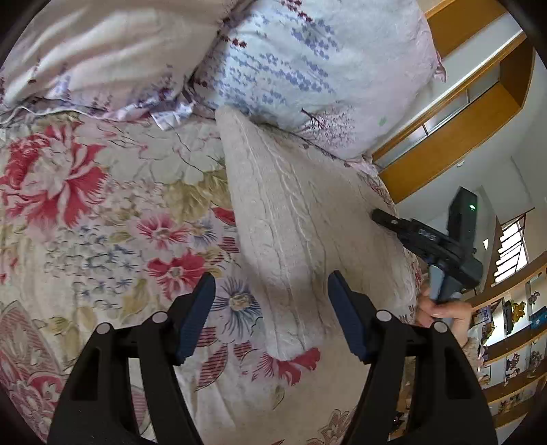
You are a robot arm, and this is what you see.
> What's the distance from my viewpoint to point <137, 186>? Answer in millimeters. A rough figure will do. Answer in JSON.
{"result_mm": 140}
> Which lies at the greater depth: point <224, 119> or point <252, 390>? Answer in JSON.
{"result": "point <224, 119>"}
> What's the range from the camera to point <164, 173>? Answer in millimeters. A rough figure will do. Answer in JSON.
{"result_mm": 162}
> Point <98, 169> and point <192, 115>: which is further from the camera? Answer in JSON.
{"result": "point <192, 115>"}
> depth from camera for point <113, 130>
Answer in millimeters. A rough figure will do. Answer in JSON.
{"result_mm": 143}
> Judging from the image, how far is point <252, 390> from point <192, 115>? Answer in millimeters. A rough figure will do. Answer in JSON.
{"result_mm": 290}
